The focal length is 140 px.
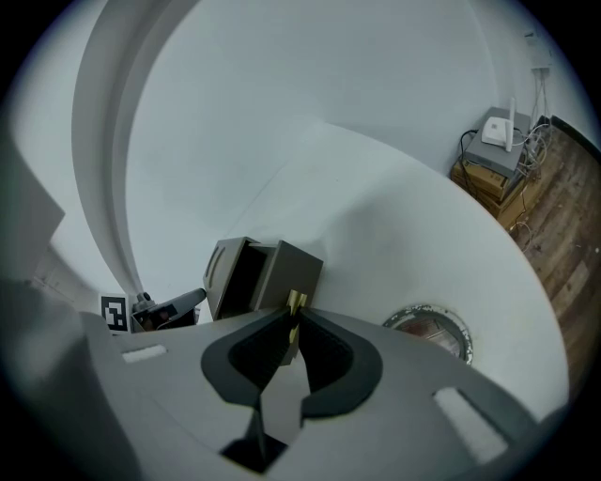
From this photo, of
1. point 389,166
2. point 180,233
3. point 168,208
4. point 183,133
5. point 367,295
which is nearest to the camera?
point 367,295

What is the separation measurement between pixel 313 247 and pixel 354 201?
96 mm

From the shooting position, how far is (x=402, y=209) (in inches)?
5.54

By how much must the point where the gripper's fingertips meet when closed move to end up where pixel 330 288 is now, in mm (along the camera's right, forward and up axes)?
(47, 69, -12)

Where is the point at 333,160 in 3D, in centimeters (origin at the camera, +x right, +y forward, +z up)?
(7.3, 27.1, 16.4)

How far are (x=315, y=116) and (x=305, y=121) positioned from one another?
0.036 m

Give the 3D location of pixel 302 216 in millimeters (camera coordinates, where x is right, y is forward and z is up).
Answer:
(8, 281, 44)

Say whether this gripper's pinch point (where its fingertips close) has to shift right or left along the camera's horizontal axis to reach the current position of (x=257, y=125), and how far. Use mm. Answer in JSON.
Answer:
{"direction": "left", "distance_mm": 117}

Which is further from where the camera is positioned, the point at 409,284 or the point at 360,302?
the point at 360,302

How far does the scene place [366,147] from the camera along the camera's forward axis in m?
0.211

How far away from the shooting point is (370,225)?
0.166 meters

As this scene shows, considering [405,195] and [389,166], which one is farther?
[389,166]

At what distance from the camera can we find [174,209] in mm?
519

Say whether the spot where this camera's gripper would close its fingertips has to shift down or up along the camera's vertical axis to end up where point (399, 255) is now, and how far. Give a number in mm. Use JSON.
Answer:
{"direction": "up", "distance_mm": 36}

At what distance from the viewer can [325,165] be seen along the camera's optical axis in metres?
0.286

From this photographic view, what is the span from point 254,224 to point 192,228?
1.366 ft

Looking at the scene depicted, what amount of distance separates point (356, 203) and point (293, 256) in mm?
128

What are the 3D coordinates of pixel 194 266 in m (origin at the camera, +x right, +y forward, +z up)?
(-0.729, 0.856, -0.196)

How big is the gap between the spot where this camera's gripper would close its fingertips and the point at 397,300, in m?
0.103

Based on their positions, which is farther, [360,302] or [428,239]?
[360,302]

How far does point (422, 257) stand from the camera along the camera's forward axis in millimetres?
111

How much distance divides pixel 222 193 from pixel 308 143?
36.9 centimetres

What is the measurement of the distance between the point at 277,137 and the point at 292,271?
17.14 inches

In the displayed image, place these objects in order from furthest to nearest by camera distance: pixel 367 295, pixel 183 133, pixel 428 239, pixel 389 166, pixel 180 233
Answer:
pixel 180 233
pixel 183 133
pixel 389 166
pixel 367 295
pixel 428 239

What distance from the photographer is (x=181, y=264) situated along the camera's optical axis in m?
0.831

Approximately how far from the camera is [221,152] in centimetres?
39.3

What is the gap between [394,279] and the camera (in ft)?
0.407
